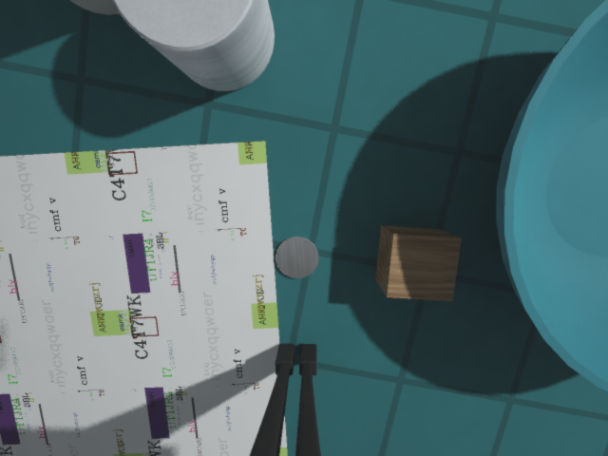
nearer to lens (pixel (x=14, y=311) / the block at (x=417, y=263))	the block at (x=417, y=263)
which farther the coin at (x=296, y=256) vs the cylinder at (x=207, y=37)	the coin
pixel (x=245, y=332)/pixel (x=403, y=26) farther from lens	pixel (x=245, y=332)
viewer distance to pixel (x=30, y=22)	14.7 centimeters
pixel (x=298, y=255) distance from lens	16.0 centimeters
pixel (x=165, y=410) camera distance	17.6 centimeters
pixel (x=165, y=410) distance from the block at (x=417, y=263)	15.2 centimeters
